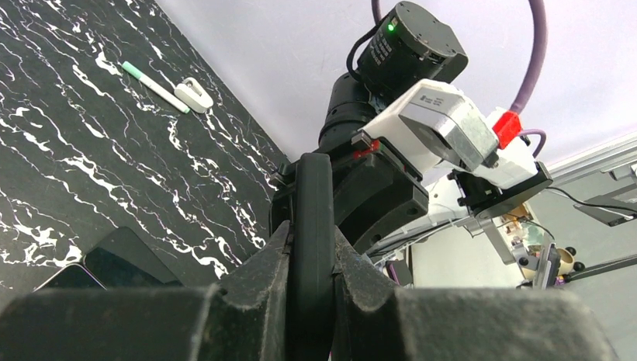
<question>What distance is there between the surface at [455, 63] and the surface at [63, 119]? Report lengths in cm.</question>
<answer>Approx. 45.7 cm</answer>
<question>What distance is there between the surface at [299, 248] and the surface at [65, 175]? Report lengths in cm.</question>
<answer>Approx. 41.6 cm</answer>
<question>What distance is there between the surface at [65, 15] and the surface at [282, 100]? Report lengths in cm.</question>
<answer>Approx. 42.4 cm</answer>
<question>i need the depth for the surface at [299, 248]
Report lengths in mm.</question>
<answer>Approx. 96 mm</answer>
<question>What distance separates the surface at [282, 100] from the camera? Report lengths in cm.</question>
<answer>Approx. 79.5 cm</answer>
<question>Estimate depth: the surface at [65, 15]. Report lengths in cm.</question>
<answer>Approx. 49.0 cm</answer>
